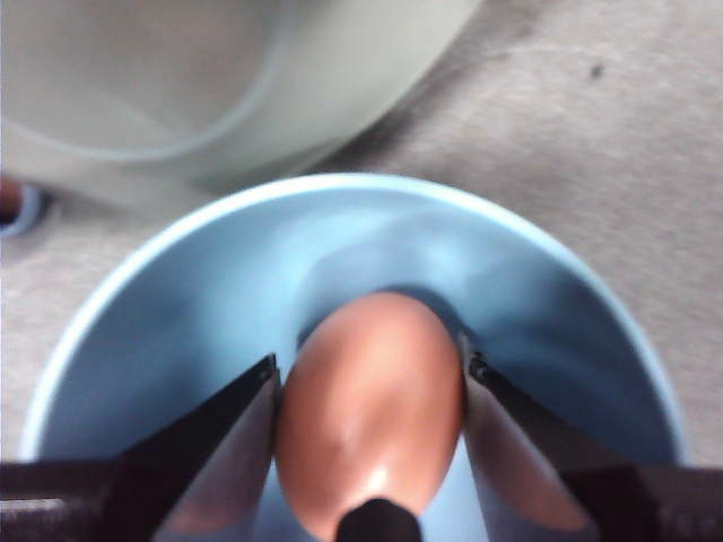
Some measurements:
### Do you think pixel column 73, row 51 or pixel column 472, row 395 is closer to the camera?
pixel column 472, row 395

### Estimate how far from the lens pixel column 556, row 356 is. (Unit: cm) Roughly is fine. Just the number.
12

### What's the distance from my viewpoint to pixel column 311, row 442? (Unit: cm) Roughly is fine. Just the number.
10

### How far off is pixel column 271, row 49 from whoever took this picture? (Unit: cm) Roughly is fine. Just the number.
15

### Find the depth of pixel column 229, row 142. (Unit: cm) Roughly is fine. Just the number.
15

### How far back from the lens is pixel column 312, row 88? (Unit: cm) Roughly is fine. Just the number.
15

